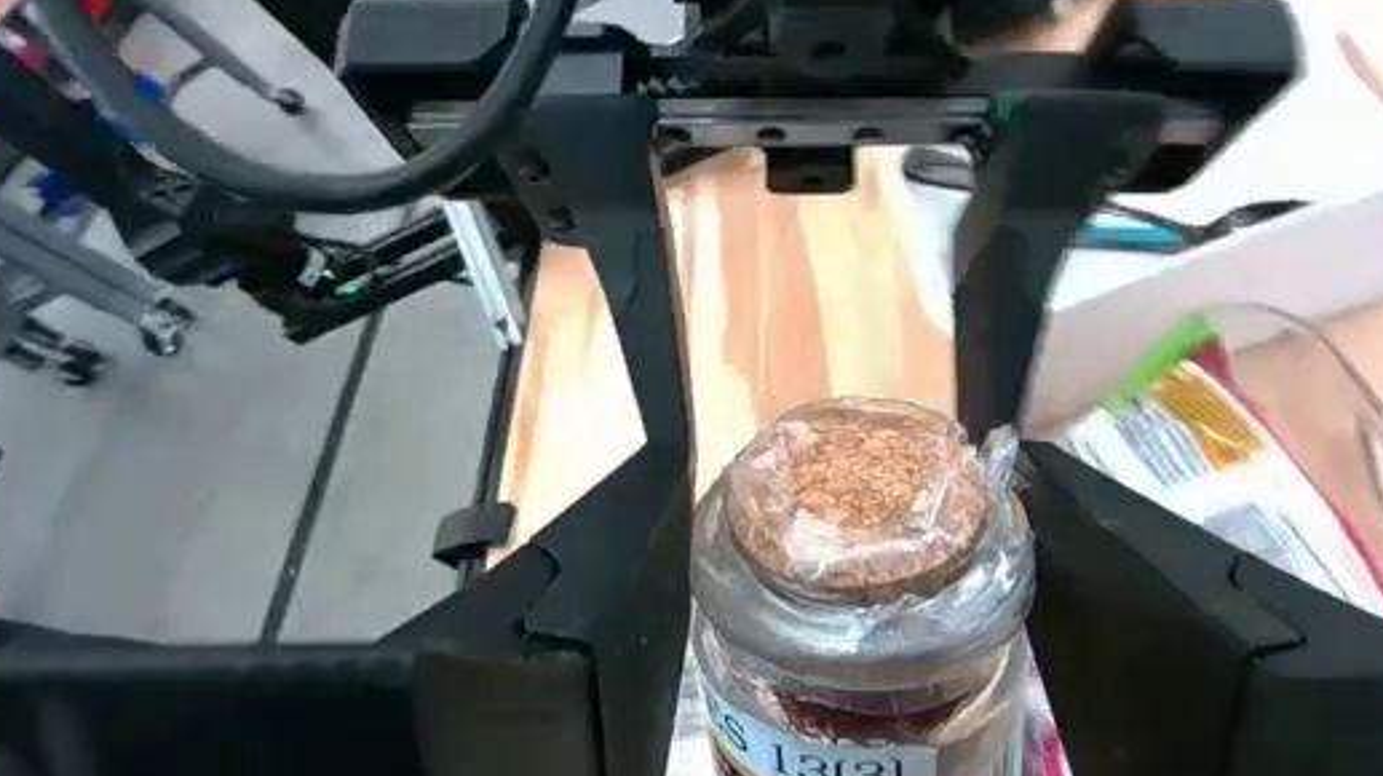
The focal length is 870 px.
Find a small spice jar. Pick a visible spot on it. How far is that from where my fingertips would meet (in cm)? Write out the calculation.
Where the fingertips would meet: pixel (862, 477), depth: about 10.9 cm
Small spice jar: pixel (862, 536), depth: about 8.7 cm
Forward = object depth - fingertip depth = 8.7 - 10.9 = -2.2 cm
Right of the fingertips: about -0.2 cm
Down from the fingertips: about 0.2 cm
Total distance = sqrt(forward^2 + right^2 + down^2) = sqrt((-2.2)^2 + (-0.2)^2 + 0.2^2) = 2.2 cm
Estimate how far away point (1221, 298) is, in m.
0.337
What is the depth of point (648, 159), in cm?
16.0
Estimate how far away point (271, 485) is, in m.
2.211
